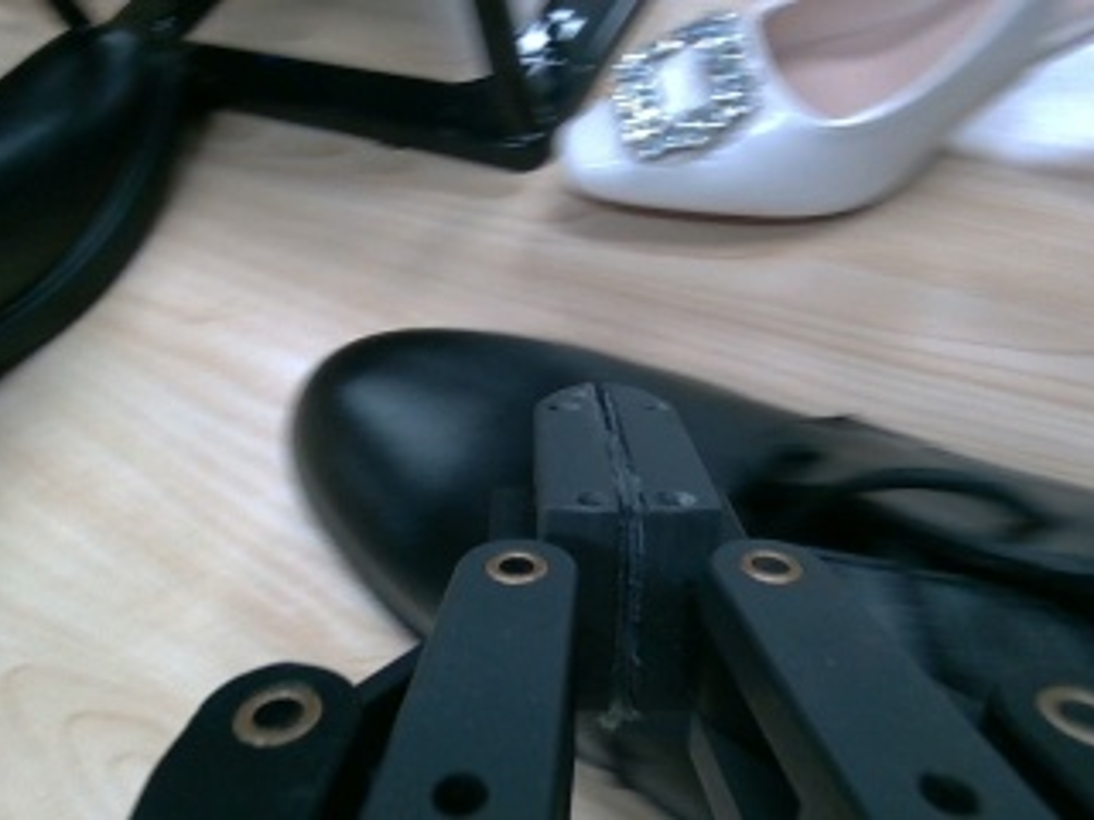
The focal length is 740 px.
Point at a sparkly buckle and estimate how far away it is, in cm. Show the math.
Location: (658, 131)
Edge pixels: (616, 104), (745, 72)
Span in pixels = √((745 - 616)² + (104 - 72)²) = 133 px
Actual span ≈ 4.0 cm
Depth = focal length · actual span / span in pixels = 740 · 4.0 / 133 = 22.3 cm
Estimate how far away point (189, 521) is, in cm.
23.6
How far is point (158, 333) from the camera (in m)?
0.28
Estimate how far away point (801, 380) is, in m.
0.21
